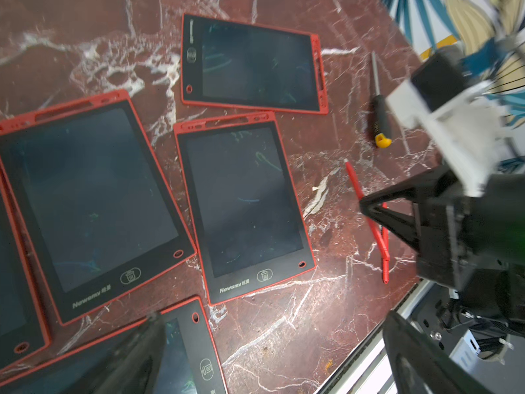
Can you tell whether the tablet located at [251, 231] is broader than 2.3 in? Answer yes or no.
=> Yes
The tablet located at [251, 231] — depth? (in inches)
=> Roughly 11.4 in.
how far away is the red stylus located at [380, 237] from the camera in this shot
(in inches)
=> Roughly 12.9 in.
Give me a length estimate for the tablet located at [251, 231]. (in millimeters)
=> Around 226 mm long.
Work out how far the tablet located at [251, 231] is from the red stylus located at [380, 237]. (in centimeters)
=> I get 19.3 cm.
